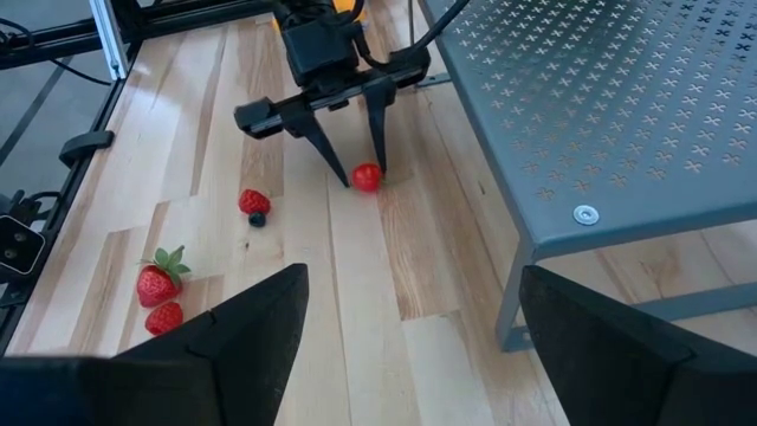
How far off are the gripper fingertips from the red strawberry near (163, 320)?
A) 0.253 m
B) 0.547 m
A) 0.253 m
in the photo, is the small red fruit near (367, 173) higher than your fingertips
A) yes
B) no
A) yes
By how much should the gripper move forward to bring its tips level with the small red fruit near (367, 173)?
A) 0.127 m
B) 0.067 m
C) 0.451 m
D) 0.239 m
D) 0.239 m
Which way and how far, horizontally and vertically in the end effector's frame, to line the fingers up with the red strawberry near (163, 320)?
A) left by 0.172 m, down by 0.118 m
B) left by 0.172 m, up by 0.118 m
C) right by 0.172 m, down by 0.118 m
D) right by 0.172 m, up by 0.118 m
A) left by 0.172 m, down by 0.118 m
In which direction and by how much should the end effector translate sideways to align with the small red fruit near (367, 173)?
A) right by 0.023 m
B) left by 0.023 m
B) left by 0.023 m
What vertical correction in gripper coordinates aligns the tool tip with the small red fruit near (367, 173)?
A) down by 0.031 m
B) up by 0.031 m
A) down by 0.031 m
